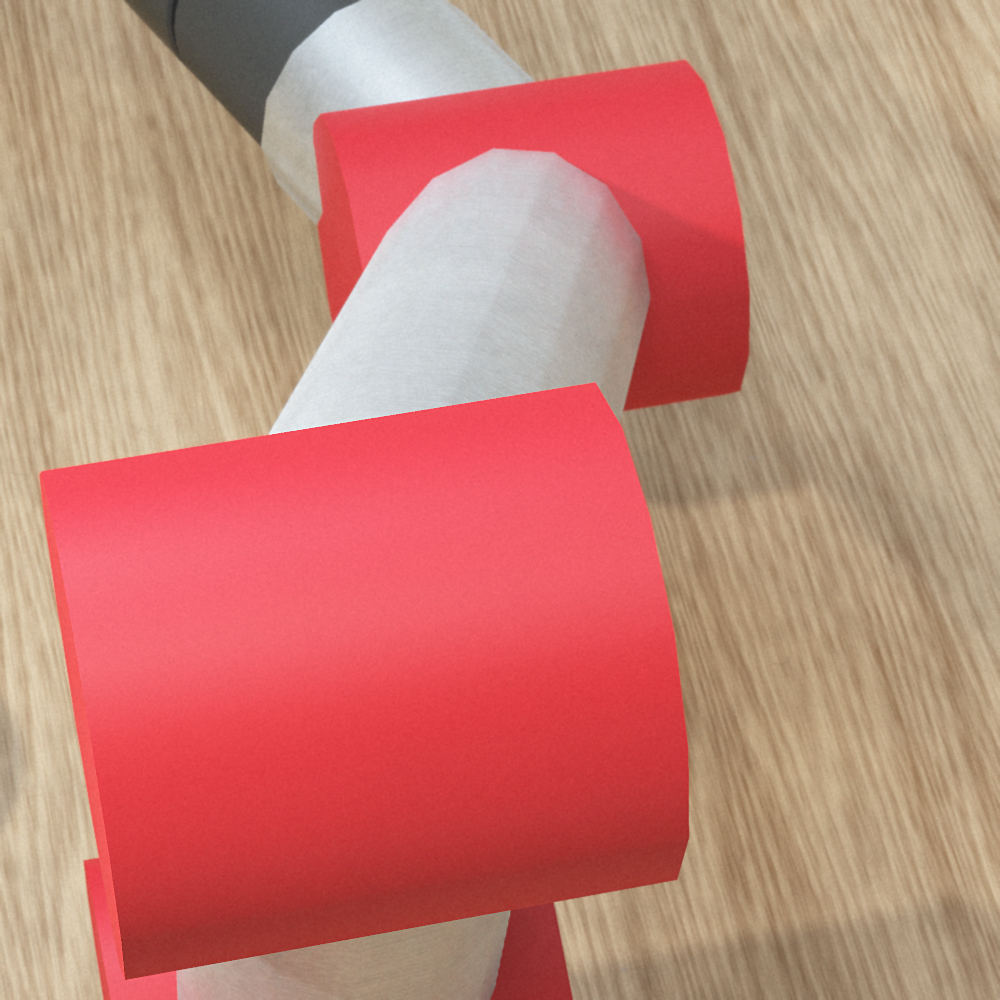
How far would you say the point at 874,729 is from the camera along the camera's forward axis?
0.928 meters

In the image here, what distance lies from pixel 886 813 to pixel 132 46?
34.1 cm

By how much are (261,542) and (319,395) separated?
9.9 centimetres

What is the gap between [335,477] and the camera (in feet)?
1.796

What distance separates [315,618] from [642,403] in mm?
324

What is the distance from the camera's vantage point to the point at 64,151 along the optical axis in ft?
3.469

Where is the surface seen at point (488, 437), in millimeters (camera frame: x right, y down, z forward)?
(-2, -9, 555)

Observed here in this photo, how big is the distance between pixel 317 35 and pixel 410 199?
0.076 m

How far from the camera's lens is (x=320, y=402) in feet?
2.063

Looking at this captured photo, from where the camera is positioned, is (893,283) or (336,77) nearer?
(336,77)

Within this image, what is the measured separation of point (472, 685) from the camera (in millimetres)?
536

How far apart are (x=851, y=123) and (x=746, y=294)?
251 millimetres

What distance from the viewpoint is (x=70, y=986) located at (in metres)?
0.878

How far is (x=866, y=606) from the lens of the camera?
37.54 inches

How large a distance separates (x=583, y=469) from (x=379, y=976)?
0.111 m

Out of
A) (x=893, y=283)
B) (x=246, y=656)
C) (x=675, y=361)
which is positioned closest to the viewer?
(x=246, y=656)

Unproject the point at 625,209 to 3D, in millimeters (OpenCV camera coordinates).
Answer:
(28, -65, 822)

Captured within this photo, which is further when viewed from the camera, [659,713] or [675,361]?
[675,361]

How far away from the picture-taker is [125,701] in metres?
0.529

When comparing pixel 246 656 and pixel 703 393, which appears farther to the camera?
pixel 703 393

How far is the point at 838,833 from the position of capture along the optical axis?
908 mm

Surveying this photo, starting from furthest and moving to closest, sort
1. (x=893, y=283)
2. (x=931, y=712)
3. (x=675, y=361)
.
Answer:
(x=893, y=283) > (x=931, y=712) > (x=675, y=361)

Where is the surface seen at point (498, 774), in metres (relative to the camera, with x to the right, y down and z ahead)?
(0.000, 0.040, 0.539)
